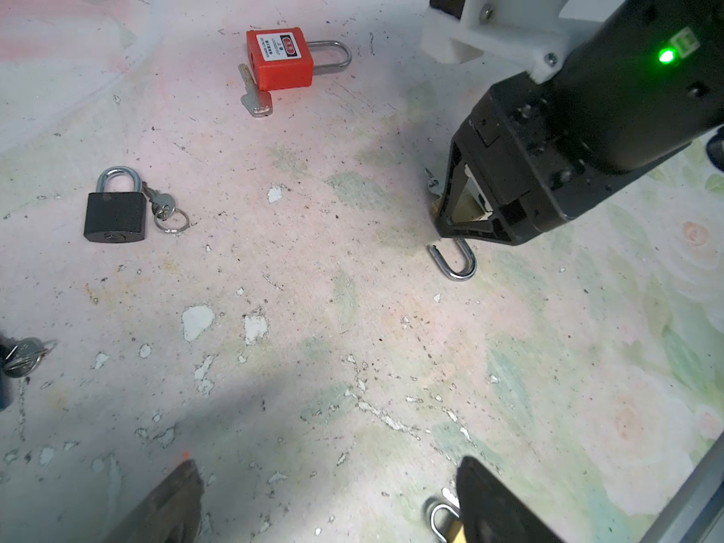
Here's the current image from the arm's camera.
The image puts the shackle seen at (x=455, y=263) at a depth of 0.241 metres.
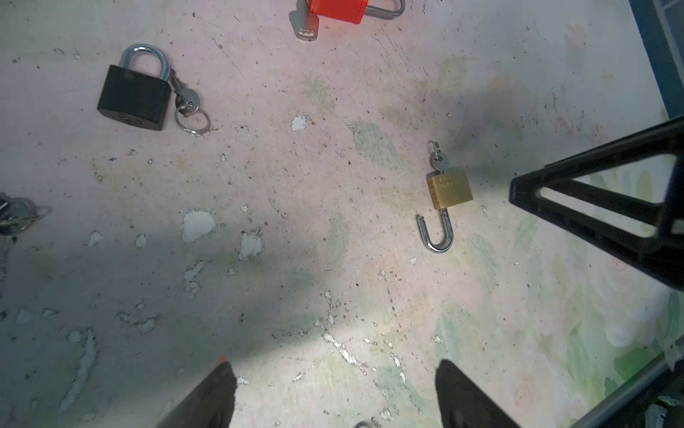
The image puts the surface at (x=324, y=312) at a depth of 0.173 metres.
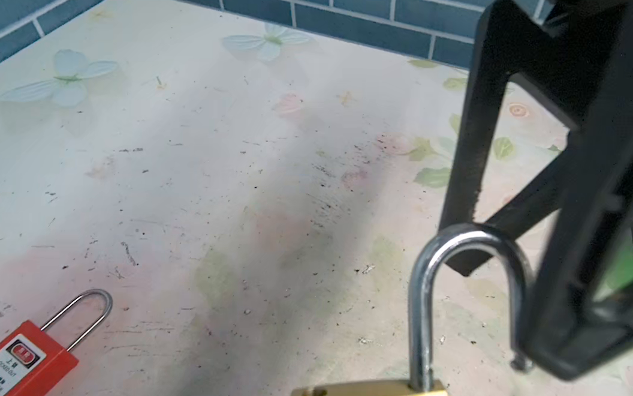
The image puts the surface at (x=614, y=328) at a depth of 0.068 metres.
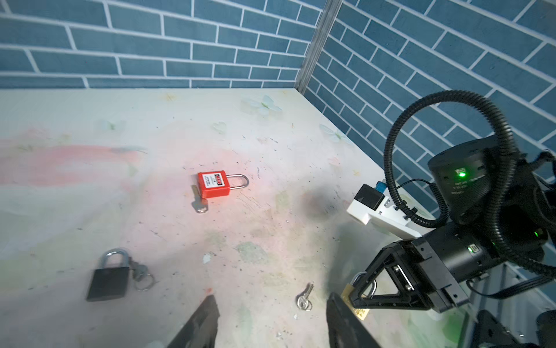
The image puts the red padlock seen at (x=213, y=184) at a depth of 0.317 metres.
